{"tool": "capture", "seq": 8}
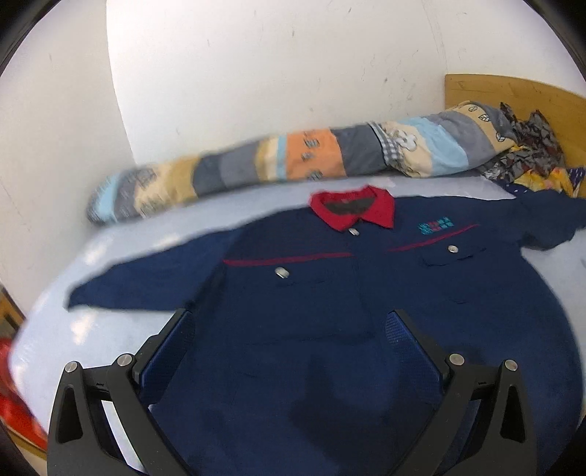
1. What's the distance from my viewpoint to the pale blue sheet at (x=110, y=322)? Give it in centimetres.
Approx. 30.0 centimetres
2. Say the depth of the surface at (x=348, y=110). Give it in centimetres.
Approx. 101.8 centimetres
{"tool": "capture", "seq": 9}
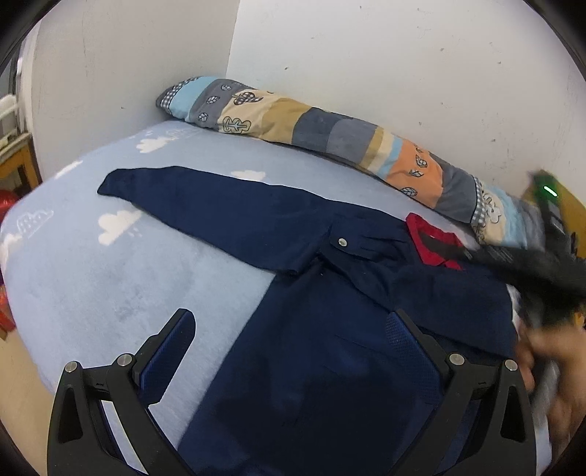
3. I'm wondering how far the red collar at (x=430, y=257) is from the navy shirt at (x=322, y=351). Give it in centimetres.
Approx. 31.2 centimetres
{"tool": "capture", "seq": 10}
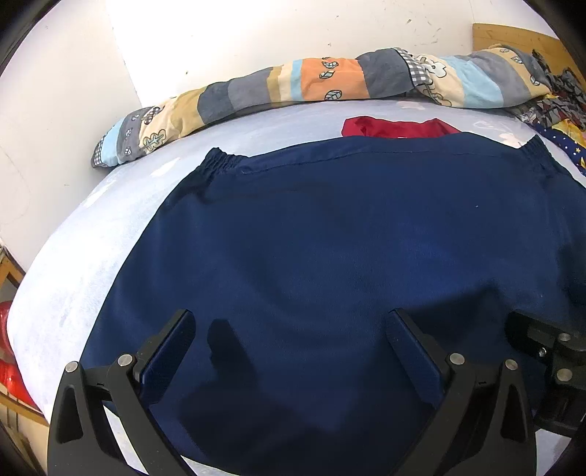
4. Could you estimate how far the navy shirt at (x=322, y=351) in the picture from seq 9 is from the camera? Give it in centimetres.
Approx. 23.1 centimetres
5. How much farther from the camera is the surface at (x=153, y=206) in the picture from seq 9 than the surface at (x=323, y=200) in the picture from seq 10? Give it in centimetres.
18.3 centimetres
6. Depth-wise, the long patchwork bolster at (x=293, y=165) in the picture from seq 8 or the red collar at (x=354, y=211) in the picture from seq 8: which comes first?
The red collar
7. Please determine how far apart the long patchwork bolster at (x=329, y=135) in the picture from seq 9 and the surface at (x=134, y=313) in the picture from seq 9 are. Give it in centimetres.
Approx. 63.9 centimetres
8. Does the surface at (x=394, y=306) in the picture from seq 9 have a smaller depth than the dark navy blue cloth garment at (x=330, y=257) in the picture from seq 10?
No
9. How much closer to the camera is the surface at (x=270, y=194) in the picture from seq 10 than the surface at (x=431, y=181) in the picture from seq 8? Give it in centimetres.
37.3 centimetres
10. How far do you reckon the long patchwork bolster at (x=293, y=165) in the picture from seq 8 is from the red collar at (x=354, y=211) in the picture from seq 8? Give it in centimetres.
Approx. 29.1 centimetres
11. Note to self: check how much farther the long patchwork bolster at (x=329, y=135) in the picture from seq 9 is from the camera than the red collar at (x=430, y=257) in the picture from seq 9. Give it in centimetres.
Approx. 20.9 centimetres
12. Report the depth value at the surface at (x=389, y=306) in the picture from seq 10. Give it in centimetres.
Approx. 10.4 centimetres
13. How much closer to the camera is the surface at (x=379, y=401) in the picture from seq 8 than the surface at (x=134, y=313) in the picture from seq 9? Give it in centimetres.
5.5 centimetres
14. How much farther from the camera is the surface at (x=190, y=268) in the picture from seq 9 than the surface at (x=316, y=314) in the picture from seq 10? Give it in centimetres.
17.2 centimetres
